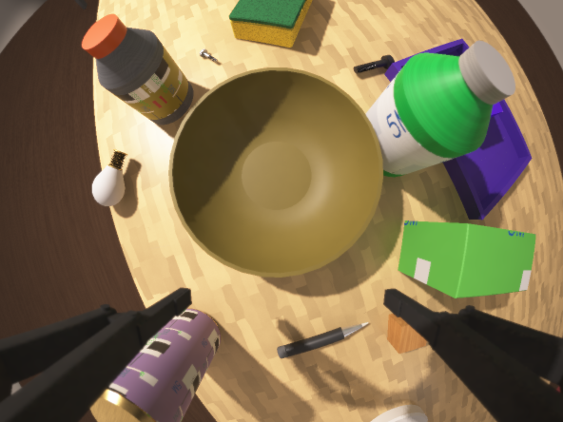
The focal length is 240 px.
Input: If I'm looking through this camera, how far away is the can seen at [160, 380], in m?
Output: 0.096
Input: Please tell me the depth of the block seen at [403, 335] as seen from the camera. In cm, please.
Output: 16.8
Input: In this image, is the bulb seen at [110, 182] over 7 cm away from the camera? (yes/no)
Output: Yes.
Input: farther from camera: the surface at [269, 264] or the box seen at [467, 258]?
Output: surface at [269, 264]
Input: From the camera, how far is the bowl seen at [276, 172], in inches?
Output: 7.8
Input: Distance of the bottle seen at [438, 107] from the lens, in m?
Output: 0.093
